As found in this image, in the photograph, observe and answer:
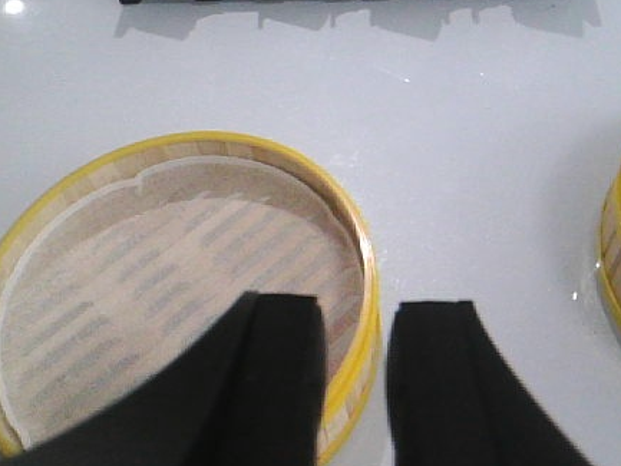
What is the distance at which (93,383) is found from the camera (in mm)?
410

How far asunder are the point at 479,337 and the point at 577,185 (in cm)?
41.0

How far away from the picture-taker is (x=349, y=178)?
503mm

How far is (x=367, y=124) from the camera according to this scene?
527 mm

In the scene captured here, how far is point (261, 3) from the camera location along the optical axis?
2.007 feet

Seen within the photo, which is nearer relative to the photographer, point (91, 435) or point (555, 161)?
point (91, 435)

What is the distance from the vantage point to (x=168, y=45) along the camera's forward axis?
0.594 meters

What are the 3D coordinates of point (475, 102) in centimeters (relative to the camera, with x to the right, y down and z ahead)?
(12.7, -10.0, 52.8)

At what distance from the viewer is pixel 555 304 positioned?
0.432 metres

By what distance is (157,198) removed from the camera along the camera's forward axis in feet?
1.551

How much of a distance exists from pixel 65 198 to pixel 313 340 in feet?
1.233

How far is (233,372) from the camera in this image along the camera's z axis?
0.094 metres

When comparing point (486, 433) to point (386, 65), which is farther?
point (386, 65)

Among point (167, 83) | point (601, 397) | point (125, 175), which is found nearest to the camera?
point (601, 397)

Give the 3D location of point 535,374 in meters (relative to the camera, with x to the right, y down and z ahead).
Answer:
(0.131, 0.083, 0.410)

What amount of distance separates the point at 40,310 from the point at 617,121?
0.411m

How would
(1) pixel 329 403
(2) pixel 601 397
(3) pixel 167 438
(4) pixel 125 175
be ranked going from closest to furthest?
(3) pixel 167 438, (1) pixel 329 403, (2) pixel 601 397, (4) pixel 125 175

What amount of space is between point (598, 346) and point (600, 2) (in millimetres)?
317

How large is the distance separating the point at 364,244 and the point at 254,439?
317 mm

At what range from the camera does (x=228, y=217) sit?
46.3 centimetres

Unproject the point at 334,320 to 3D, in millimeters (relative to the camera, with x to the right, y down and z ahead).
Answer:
(15, 52, 421)

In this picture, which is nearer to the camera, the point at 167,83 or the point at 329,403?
the point at 329,403
